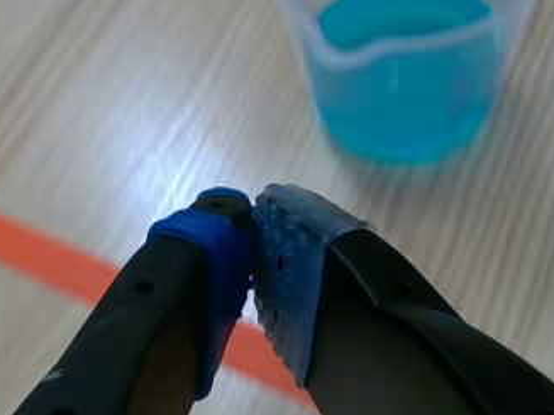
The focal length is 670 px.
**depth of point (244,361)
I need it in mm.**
approximately 250 mm

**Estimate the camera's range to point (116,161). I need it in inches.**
approximately 12 in

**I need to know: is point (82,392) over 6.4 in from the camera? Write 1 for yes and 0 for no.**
0

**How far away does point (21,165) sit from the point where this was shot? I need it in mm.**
approximately 310 mm

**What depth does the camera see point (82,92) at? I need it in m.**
approximately 0.33 m

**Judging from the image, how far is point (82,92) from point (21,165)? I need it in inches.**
approximately 2 in

